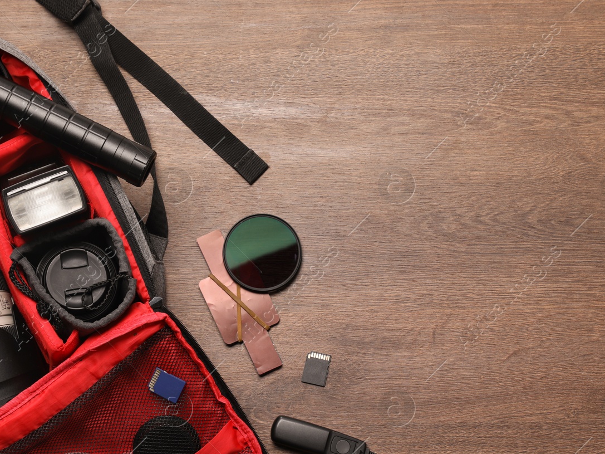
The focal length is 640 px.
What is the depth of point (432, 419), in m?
0.64
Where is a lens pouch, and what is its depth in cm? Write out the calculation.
Location: (76, 276)
Edges: (10, 264), (136, 287)
Size in the image = √((136 - 10)² + (287 - 264)²) = 128 px
Real size ≈ 11.3 cm
Depth = focal length × real size / size in the image = 640 × 11.3 / 128 = 56.5 cm
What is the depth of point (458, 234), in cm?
66.1
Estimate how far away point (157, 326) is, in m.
0.56
